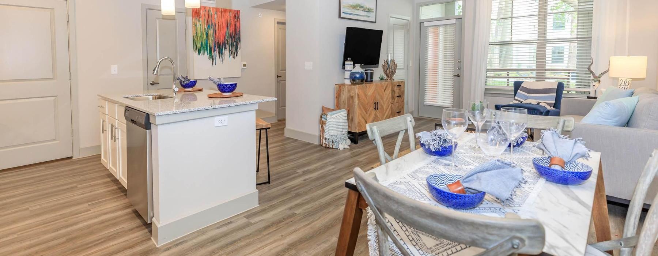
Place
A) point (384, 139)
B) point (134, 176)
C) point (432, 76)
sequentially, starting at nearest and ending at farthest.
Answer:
1. point (134, 176)
2. point (384, 139)
3. point (432, 76)

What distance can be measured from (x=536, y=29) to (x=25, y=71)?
710cm

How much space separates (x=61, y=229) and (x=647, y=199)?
415 cm

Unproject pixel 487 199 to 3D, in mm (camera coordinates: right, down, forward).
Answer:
(496, 225, 1156)

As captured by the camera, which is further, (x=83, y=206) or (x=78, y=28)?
(x=78, y=28)

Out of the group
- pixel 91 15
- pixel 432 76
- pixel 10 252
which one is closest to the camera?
pixel 10 252

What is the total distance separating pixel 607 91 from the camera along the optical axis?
4.16 metres

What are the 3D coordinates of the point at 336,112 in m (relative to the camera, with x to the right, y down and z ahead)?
(0.11, -0.21, 5.07)

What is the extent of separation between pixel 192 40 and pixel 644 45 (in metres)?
6.47

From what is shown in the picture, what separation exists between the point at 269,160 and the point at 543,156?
10.7ft

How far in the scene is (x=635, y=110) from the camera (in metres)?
2.96

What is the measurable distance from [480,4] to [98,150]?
633cm

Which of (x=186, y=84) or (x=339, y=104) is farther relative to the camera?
(x=339, y=104)

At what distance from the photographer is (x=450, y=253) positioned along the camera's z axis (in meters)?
1.07

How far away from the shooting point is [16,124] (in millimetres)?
4105

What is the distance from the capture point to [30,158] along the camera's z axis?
4207 millimetres

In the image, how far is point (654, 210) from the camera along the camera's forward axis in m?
1.08

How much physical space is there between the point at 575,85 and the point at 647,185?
17.2 ft

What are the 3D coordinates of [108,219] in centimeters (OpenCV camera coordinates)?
(-164, 68, 275)

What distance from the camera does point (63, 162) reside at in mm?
4367

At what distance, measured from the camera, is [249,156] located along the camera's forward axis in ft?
9.63

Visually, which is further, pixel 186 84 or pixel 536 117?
pixel 186 84

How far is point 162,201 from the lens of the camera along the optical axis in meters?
2.43
